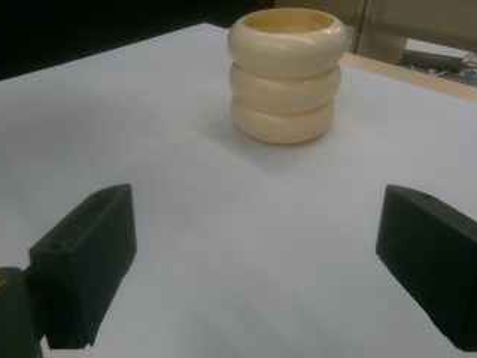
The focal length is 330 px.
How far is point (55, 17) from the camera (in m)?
0.655
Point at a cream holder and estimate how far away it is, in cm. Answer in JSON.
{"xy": [286, 41], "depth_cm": 24.6}
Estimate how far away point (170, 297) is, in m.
0.195
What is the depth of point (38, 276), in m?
0.066
